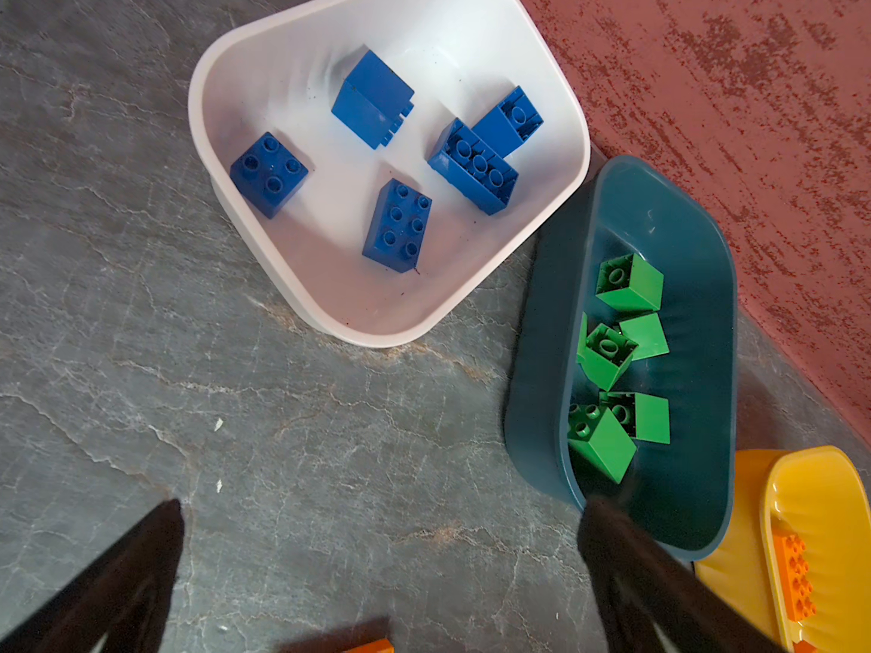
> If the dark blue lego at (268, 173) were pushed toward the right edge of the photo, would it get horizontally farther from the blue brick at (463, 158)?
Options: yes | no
no
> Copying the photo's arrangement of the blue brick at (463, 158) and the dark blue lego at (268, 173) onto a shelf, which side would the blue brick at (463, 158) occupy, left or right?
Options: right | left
right
